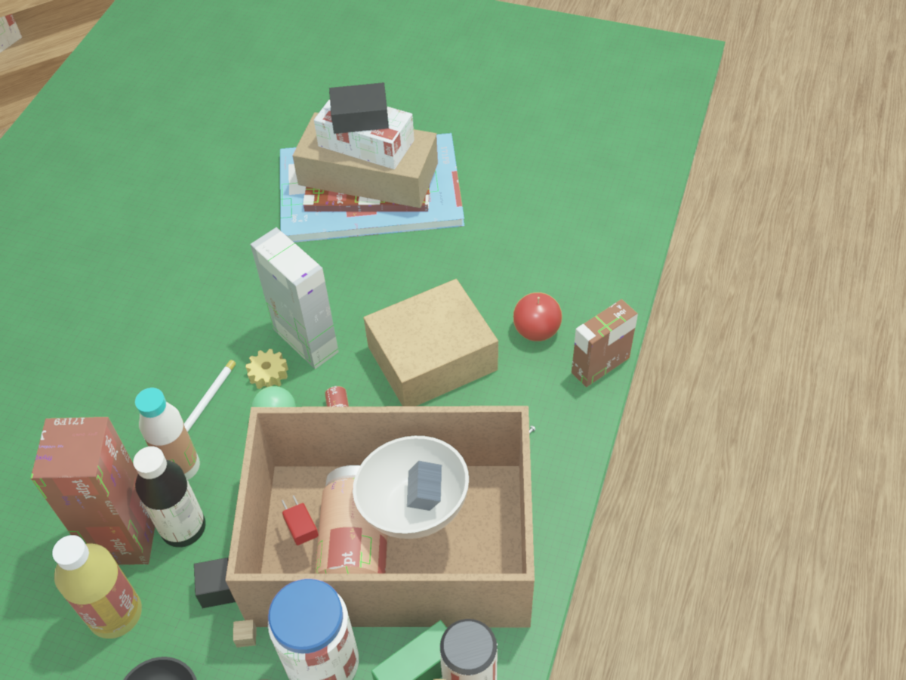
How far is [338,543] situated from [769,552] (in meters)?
1.061

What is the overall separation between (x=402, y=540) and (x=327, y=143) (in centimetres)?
55.5

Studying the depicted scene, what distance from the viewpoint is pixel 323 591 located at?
1.007 metres

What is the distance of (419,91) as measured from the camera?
5.342 ft

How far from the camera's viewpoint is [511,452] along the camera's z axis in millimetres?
1207

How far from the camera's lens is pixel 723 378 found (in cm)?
211.7

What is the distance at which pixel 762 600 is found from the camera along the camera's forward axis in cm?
184.2

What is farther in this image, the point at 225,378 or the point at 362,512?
the point at 225,378

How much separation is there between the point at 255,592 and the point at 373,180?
0.600m

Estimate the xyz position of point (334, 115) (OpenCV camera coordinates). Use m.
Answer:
(-0.152, -0.286, 1.355)

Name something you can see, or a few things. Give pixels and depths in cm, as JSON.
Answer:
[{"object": "bottle", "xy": [166, 431], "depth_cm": 115.4}, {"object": "box", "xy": [295, 297], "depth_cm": 121.7}]

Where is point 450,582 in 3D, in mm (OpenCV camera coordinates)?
(-3, 236, 1030)

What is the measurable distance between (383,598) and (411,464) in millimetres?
158

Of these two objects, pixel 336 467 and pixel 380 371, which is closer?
pixel 336 467

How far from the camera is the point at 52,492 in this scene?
103.8 centimetres

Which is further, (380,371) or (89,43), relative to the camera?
(89,43)

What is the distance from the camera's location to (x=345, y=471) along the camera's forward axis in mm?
1155

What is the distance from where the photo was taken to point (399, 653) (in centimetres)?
105.7
